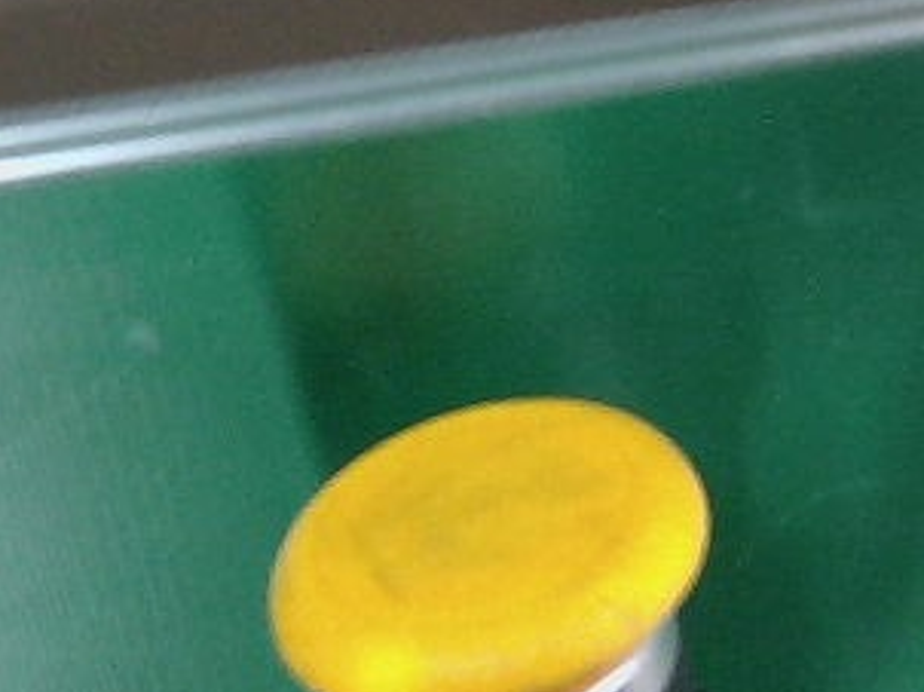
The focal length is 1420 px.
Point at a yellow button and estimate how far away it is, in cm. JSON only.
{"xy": [491, 558], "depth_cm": 13.6}
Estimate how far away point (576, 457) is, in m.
0.14
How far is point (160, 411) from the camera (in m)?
0.17
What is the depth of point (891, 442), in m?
0.17
